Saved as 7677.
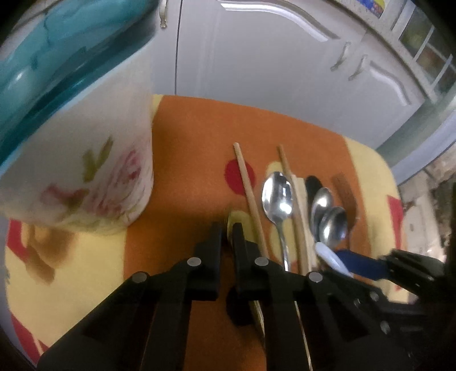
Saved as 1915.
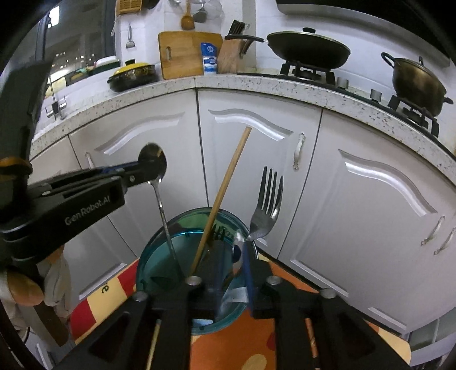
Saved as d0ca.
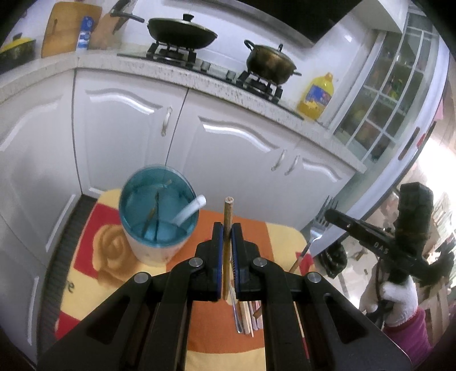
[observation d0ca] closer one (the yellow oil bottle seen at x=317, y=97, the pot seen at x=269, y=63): pot
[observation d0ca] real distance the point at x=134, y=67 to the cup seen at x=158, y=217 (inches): 18.0
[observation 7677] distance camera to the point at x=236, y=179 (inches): 6.0
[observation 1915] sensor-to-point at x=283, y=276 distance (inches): 10.4
